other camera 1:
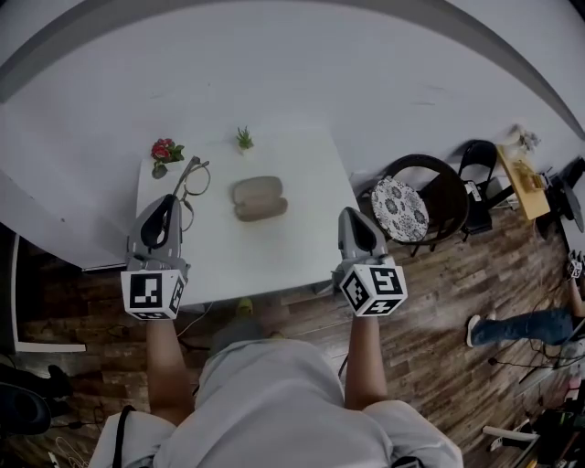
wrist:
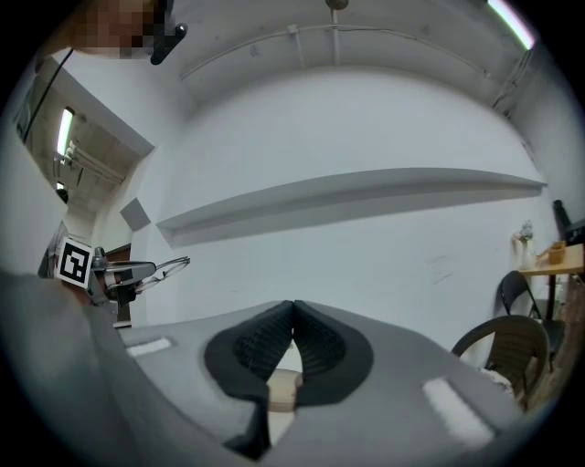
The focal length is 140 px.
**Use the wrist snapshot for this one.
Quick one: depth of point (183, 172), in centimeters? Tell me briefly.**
It's roughly 79.5 cm from the lens.

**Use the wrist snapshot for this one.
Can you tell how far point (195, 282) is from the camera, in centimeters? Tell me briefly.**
The camera is 74.6 cm from point (195, 282).

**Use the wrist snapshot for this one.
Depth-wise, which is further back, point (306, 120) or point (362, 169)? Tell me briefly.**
Farther: point (306, 120)

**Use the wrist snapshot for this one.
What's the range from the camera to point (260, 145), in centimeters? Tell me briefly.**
Close to 68.2 cm.

